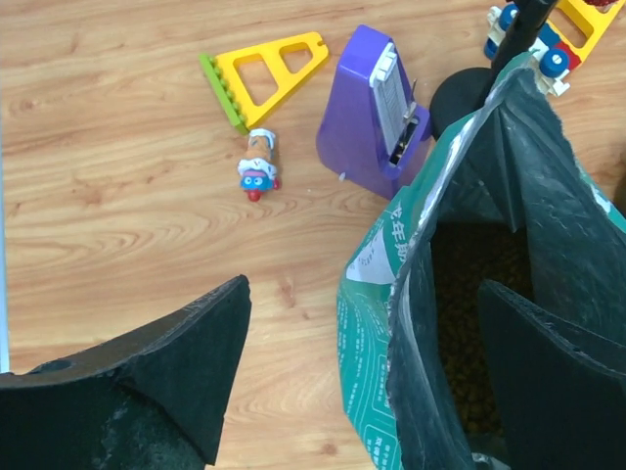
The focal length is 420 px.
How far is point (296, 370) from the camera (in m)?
0.46
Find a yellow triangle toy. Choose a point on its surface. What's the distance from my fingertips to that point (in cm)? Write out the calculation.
Where the fingertips would meet: pixel (363, 288), depth ≈ 14.9 cm
Yellow triangle toy: pixel (245, 113), depth ≈ 47.6 cm
Forward = object depth - fingertip depth = 47.6 - 14.9 = 32.7 cm
Right of the fingertips ≈ -13.6 cm
Down from the fingertips ≈ -15.9 cm
Straight-line distance = √(forward² + right² + down²) = √(32.7² + (-13.6)² + (-15.9)²) = 38.8 cm
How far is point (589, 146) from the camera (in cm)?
47.2
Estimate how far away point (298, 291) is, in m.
0.47
